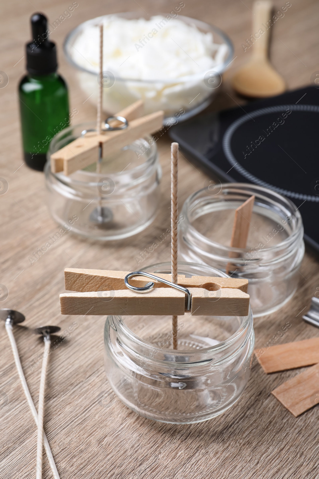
open gripper how much for the glass jar near x=183, y=367?
(1) 3.8 cm
(2) 6.5 cm
(3) 11.2 cm
(4) 2.2 cm
(2) 6.5 cm
Between the glass jar near x=183, y=367 and the black dropper cap, which is nearer the lens?
(1) the glass jar
(2) the black dropper cap
(1) the glass jar
I need the width of the green glass dropper bottle.
(1) 3.0 cm
(2) 1.6 cm
(1) 3.0 cm
Which object, the wood wick sliver near x=241, y=229 or the green glass dropper bottle, has more distance to the camera?
(1) the wood wick sliver
(2) the green glass dropper bottle
(2) the green glass dropper bottle
What is the Euclidean distance between the wood wick sliver near x=241, y=229 and the green glass dropper bottle near x=41, y=95?
(1) 22.3 cm
(2) 15.5 cm
(3) 10.8 cm
(4) 32.1 cm
(2) 15.5 cm
How long would the black dropper cap be if I held it up to a ruler?
(1) 3.5 cm
(2) 7.1 cm
(3) 1.7 cm
(1) 3.5 cm
Quick one: depth of the wooden clothespin near x=154, y=294?
(1) 44.7 cm
(2) 30.6 cm
(3) 21.0 cm
(2) 30.6 cm
